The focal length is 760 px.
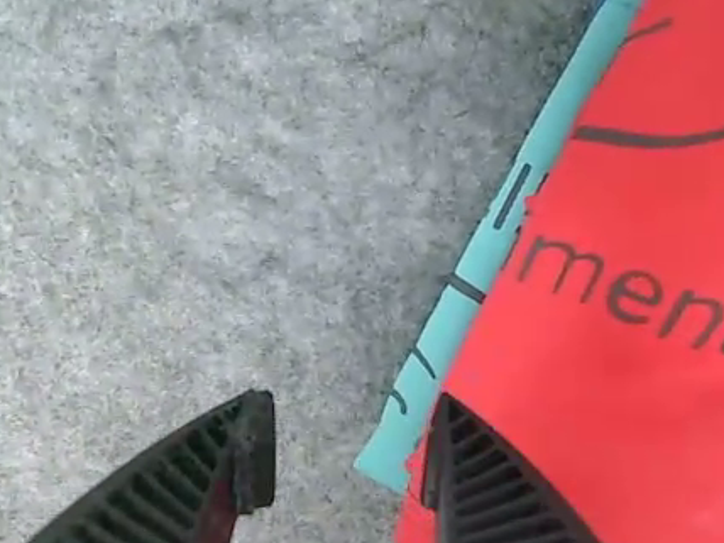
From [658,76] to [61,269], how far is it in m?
0.17

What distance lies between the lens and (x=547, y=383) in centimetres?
18.9

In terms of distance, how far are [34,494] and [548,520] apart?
0.21m

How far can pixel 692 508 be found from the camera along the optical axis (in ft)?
0.63

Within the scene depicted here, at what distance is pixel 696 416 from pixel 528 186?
0.07m

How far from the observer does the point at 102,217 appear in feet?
0.75

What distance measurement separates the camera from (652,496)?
0.627 ft

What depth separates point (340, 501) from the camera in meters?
0.26

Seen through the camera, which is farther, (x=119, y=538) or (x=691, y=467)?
(x=691, y=467)

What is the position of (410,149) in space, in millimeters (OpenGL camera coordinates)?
(14, 36, -230)

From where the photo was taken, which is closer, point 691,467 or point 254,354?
point 691,467

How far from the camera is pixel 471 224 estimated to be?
0.24 m

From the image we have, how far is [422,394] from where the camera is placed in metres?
0.22

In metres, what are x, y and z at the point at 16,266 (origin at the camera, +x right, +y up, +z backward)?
(-0.107, 0.002, -0.232)

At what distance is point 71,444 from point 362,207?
4.87 inches

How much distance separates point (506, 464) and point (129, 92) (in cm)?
16.3

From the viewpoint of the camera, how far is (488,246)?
209mm

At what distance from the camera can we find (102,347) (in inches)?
9.43

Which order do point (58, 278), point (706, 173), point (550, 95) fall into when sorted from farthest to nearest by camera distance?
1. point (58, 278)
2. point (550, 95)
3. point (706, 173)

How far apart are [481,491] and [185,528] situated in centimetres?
4.1

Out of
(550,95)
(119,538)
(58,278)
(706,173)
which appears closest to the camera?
(119,538)

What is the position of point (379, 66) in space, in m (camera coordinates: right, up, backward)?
(0.005, 0.059, -0.224)
